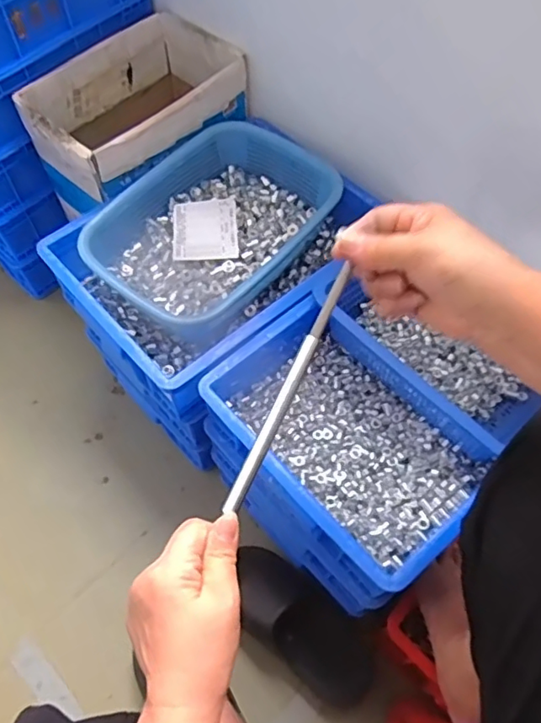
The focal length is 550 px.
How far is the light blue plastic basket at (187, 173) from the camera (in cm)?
78.9
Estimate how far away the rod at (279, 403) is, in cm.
39.0
